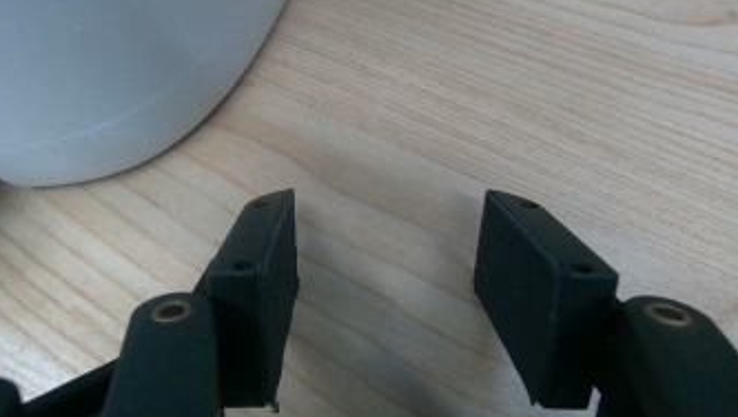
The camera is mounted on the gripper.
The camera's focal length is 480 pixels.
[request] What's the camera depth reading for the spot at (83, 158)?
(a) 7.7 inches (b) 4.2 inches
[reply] b
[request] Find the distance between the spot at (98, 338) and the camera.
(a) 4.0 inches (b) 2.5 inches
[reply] a
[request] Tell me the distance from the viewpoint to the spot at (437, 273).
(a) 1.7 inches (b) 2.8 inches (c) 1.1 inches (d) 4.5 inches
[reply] d
